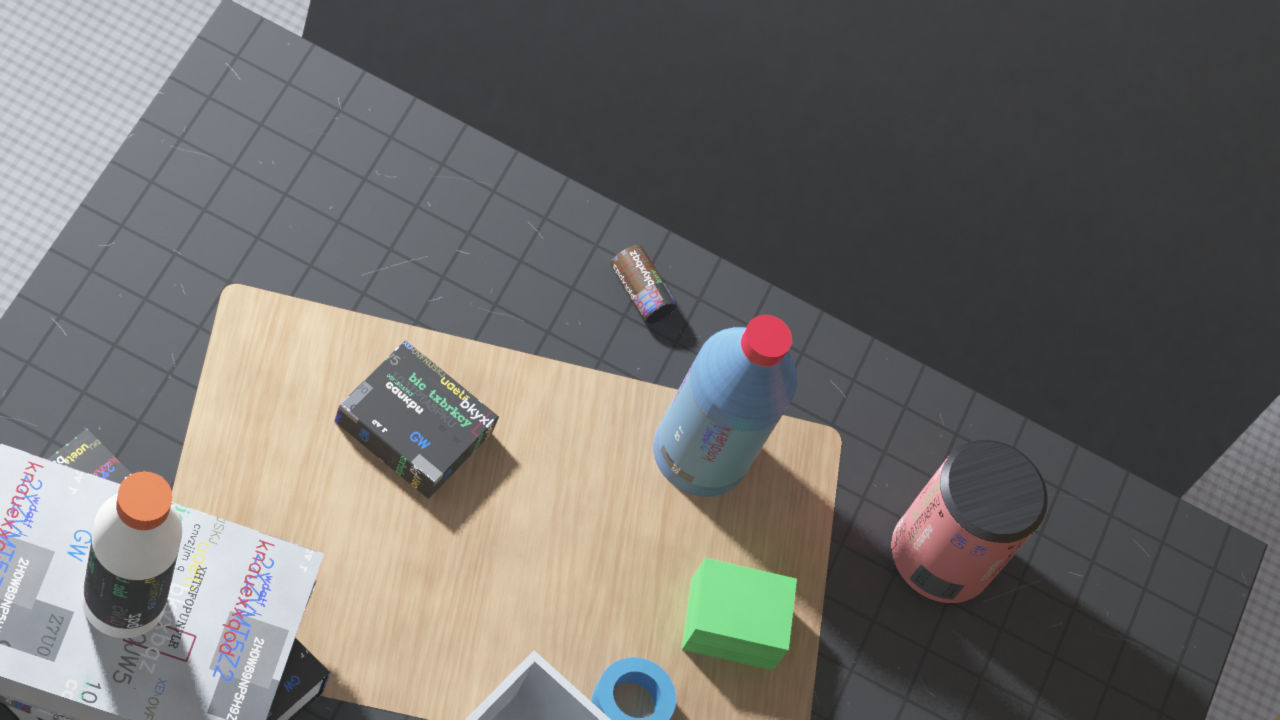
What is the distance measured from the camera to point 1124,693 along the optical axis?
1.892 m

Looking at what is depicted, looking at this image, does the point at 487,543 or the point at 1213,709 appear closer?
the point at 487,543

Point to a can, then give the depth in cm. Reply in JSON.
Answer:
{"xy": [969, 521], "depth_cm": 179.8}

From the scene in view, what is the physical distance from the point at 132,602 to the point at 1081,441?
104.2 centimetres

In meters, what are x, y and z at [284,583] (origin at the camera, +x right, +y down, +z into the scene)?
(-0.217, 0.136, 1.698)

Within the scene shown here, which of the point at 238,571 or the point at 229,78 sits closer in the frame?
the point at 238,571

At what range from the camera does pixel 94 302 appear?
1845 millimetres

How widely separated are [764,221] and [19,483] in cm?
83.5

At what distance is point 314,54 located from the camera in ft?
6.489

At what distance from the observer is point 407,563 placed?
5.938 ft

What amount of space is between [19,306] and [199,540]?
9.50 inches

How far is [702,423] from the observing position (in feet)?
5.933

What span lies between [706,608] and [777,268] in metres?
0.634

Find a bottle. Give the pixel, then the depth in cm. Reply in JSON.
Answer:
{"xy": [726, 407], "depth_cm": 178.2}

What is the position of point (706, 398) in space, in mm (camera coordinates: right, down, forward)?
(43, 25, 1788)

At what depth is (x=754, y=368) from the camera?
5.796 ft

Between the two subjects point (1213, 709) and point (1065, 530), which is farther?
point (1213, 709)

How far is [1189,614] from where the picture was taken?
1934 millimetres

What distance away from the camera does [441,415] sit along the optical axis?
1837 mm
